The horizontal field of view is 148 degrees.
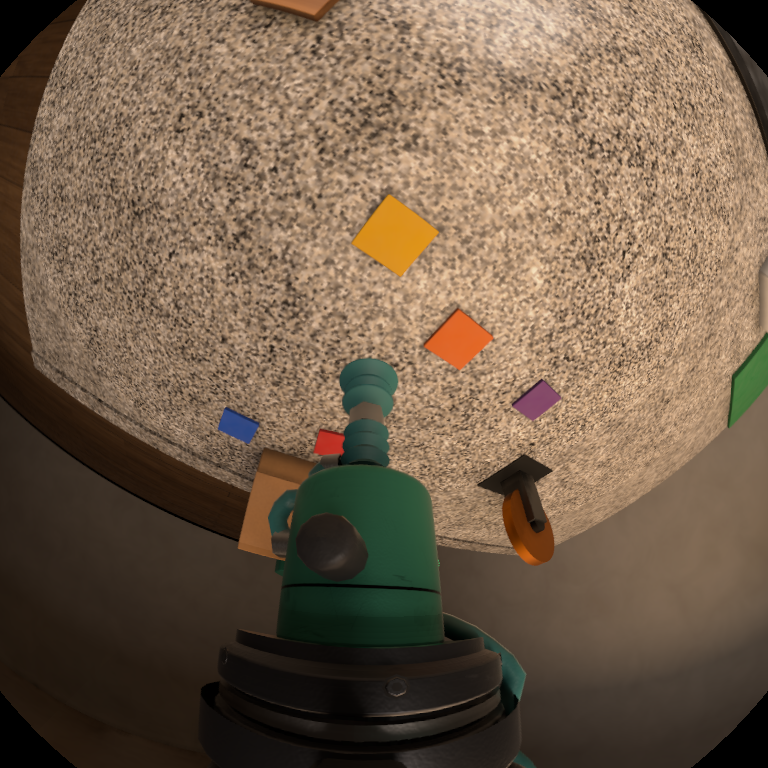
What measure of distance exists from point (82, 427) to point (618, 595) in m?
5.342

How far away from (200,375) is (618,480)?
1.150 m

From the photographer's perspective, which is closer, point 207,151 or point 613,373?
point 207,151

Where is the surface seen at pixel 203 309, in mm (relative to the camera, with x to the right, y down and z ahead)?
(-251, -104, 350)

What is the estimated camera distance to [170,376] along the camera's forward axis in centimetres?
42.6

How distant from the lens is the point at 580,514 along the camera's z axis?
0.863 meters

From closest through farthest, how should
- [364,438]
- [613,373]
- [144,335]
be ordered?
[364,438]
[144,335]
[613,373]

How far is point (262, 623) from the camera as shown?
2990mm

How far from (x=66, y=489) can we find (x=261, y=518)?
187.82 inches

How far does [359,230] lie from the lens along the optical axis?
0.973 feet

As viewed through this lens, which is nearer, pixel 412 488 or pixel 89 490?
pixel 412 488

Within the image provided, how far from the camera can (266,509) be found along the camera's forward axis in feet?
1.544

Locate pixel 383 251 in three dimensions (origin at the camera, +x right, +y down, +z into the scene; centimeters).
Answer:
(-0.1, -14.6, 30.6)

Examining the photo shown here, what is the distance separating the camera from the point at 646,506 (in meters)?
1.575

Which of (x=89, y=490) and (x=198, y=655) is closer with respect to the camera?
(x=198, y=655)

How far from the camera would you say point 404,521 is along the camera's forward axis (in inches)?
2.42

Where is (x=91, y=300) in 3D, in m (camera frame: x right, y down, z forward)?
(-0.500, -0.143, 0.315)

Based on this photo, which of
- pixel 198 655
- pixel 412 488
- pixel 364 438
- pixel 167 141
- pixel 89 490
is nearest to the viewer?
pixel 412 488

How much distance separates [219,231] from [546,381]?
0.522 metres

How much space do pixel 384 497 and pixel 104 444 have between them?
149.79 inches

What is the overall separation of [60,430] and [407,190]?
4.634 m

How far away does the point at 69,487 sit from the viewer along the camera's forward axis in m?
2.283

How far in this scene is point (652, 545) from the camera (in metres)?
1.365
